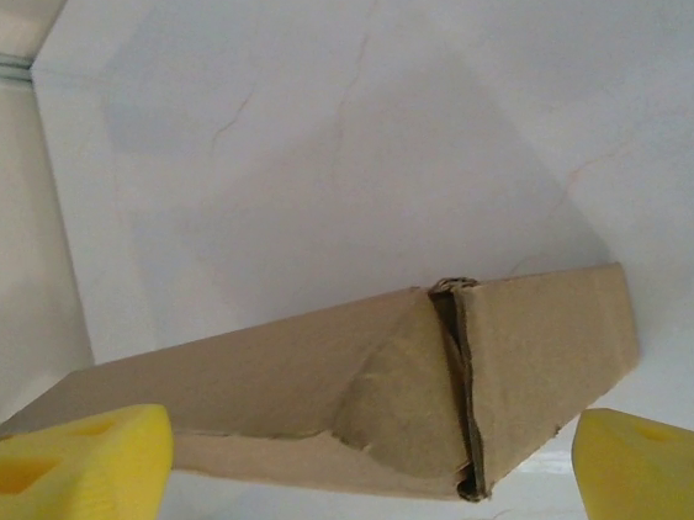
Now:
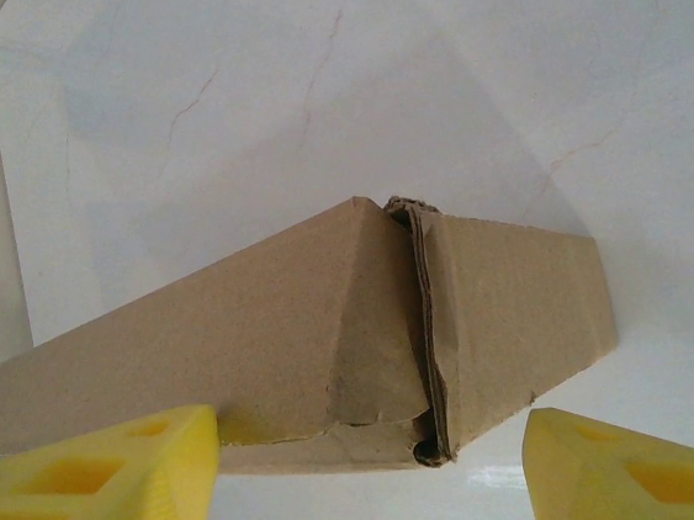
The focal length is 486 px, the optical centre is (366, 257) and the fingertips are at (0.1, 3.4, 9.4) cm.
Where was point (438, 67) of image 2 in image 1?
[458, 85]
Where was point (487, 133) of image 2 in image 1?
[505, 146]
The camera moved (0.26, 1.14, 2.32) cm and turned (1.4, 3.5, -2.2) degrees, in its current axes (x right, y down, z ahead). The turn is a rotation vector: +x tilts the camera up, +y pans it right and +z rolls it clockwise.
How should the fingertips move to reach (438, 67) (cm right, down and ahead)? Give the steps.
In image 1: (458, 85)
Lens distortion: small
Corrected for the turn = (458, 85) rotated by (-1.4, -3.5, 2.2) degrees = (433, 103)
Parallax in y = 103 - 67 = 36 px
Pixels from centre = 103 - 257 = -154 px
Depth = (focal length * move down - pixels from centre * move ahead) / parallax = (486 * 1.14 - (-154) * 2.32) / 36 = (554.04 - (-357.28)) / 36 = 911.32 / 36 = 25.3 cm
Right of the camera = (x - centre x) * depth / focal length = (438 - 366) * 25.3 / 486 = 3.7 cm
Down from the camera = (y - centre y) * depth / focal length = (67 - 257) * 25.3 / 486 = -9.9 cm
From the fingertips = (right, down, depth) - fingertips = (3.7, -9.9, 25.3) - (0.1, 3.4, 9.4) = (3.6, -13.3, 15.9) cm
Would the fingertips close on that exact spot? no
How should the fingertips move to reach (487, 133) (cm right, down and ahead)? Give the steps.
In image 1: (505, 146)
Lens distortion: small
Corrected for the turn = (505, 146) rotated by (-1.4, -3.5, 2.2) degrees = (477, 165)
Parallax in y = 165 - 133 = 32 px
Pixels from centre = 165 - 257 = -92 px
Depth = (focal length * move down - pixels from centre * move ahead) / parallax = (486 * 1.14 - (-92) * 2.32) / 32 = (554.04 - (-213.44)) / 32 = 767.48 / 32 = 24.0 cm
Right of the camera = (x - centre x) * depth / focal length = (487 - 366) * 24.0 / 486 = 6.0 cm
Down from the camera = (y - centre y) * depth / focal length = (133 - 257) * 24.0 / 486 = -6.1 cm
From the fingertips = (right, down, depth) - fingertips = (6.0, -6.1, 24.0) - (0.1, 3.4, 9.4) = (5.9, -9.5, 14.6) cm
Would the fingertips close on that exact spot? no
